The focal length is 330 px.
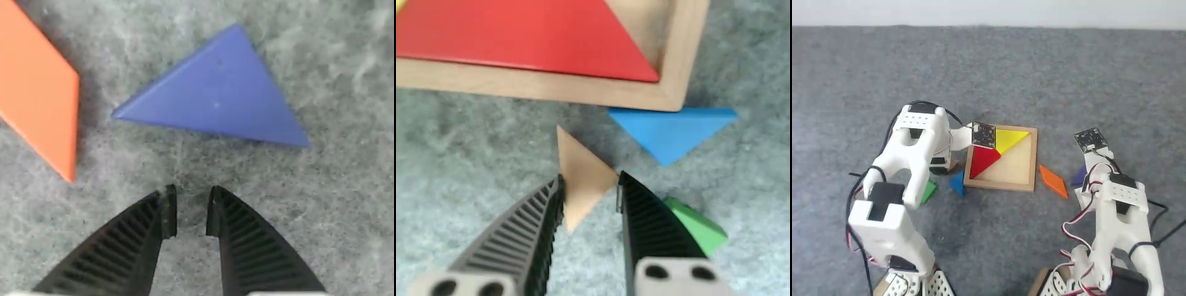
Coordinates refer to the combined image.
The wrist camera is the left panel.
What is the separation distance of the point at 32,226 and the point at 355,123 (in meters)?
0.123

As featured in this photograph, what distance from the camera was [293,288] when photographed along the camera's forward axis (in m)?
0.083

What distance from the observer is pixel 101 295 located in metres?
0.077

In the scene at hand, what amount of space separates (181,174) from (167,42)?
0.046 m

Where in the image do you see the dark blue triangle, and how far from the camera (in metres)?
(220, 96), 0.101 metres

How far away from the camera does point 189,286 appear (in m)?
0.135

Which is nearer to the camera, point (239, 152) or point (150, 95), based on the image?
point (150, 95)

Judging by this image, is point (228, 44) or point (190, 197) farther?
point (190, 197)

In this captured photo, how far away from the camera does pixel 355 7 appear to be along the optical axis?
110 millimetres

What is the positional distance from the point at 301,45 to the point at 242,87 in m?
0.028

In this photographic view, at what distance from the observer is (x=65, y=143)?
102 mm

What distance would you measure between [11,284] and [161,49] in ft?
0.341

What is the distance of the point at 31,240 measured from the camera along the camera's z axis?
0.122m

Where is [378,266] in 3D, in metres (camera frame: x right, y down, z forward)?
(0.075, 0.049, 0.142)

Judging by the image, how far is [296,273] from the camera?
0.087m

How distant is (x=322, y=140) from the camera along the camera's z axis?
12.2cm

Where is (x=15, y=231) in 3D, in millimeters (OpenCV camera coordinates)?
(-66, 30, 120)
